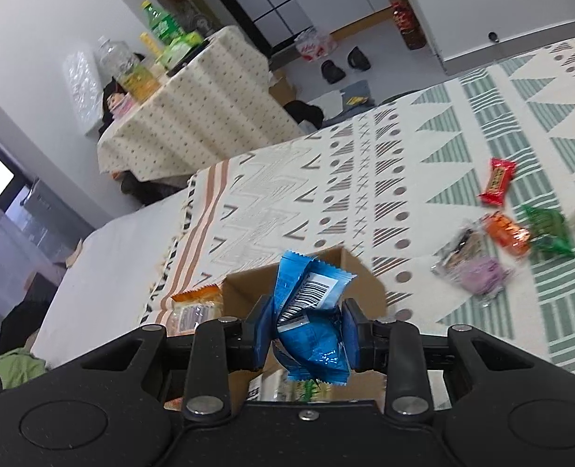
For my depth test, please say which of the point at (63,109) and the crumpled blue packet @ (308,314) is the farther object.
the point at (63,109)
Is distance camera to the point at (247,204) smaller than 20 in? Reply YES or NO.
NO
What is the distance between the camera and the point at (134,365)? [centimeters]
7.1 cm
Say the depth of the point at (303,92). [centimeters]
212.6 cm
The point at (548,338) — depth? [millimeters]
224 mm
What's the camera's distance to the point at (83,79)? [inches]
58.2 in
